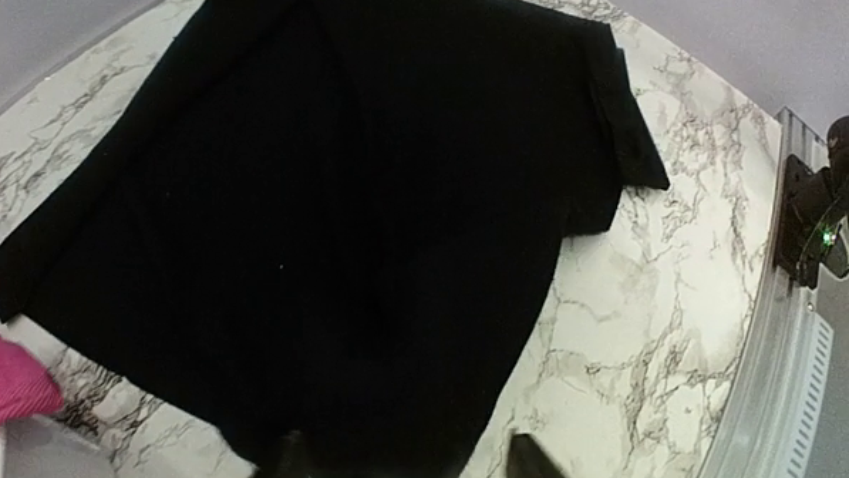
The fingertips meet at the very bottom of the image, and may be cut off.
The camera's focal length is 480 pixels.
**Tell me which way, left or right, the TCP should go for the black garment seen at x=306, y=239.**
Left

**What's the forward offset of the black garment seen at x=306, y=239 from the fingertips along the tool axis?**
24 centimetres

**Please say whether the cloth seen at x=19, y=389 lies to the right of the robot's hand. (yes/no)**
No

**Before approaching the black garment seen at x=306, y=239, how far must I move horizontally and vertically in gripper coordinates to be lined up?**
Left by 7 centimetres, then down by 8 centimetres

